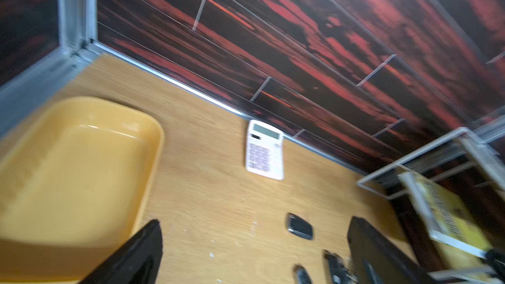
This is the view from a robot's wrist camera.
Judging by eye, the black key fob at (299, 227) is 470 millimetres from the camera.
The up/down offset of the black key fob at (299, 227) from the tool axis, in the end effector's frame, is 344 millimetres down.
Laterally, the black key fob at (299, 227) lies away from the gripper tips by 111 millimetres to the right.
